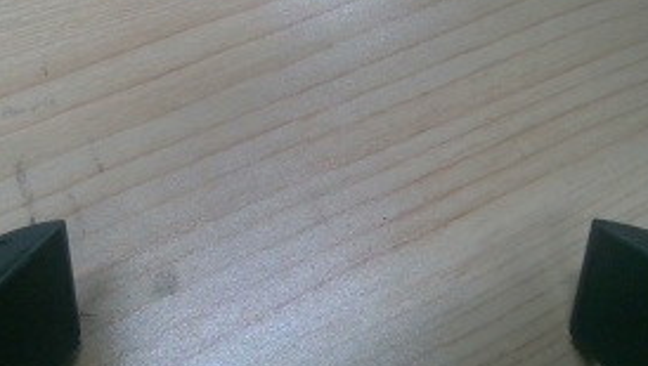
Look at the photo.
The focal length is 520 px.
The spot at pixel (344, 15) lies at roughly 13.7 cm from the camera.
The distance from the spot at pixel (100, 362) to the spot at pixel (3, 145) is 5.6 cm.
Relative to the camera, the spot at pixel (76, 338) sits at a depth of 8.8 cm.
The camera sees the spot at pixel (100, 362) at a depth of 9.0 cm.
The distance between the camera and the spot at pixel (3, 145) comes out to 10.9 cm.
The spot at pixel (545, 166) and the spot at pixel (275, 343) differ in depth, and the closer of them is the spot at pixel (275, 343).
